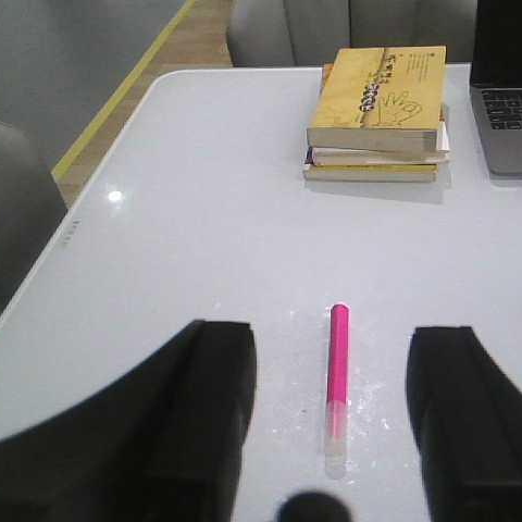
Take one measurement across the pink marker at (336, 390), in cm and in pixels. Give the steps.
Physical size ≈ 12.7 cm
Opposite edges: (334, 457), (339, 303)
Apparent size = sqrt((339 - 334)^2 + (457 - 303)^2) = 154 px
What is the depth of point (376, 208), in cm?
58.5
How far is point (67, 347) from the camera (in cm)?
46.5
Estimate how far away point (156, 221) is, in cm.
58.4
